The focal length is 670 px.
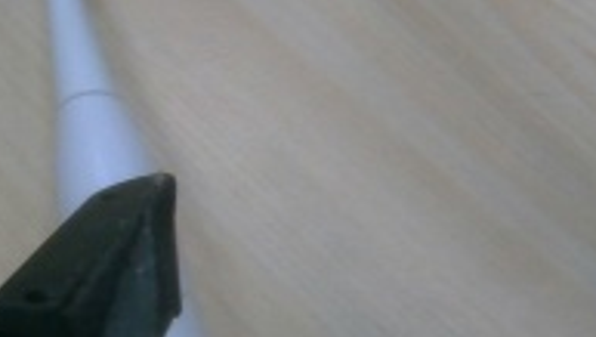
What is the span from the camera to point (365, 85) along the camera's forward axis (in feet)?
0.618

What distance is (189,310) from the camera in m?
0.158

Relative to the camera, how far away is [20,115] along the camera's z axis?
0.610ft

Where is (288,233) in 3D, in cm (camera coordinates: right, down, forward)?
(-0.2, 1.6, 17.0)

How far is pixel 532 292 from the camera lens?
162 millimetres

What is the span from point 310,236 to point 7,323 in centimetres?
10.8

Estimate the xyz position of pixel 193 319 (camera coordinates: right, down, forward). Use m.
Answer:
(-0.024, 0.035, 0.158)

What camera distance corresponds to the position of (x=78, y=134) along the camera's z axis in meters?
0.171

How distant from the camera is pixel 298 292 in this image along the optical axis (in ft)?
0.536

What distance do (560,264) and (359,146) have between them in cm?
6.0

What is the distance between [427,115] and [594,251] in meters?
0.056

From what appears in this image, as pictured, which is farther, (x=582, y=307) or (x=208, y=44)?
(x=208, y=44)

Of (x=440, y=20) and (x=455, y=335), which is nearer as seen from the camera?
(x=455, y=335)

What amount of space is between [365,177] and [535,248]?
4.7 cm

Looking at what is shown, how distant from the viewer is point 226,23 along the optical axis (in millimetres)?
199

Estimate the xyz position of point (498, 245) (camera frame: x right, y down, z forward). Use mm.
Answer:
(51, 20, 168)

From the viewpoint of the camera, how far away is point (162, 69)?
0.192 m

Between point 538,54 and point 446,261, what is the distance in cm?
7.1

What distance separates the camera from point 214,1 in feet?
0.662

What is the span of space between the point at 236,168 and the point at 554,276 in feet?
0.281
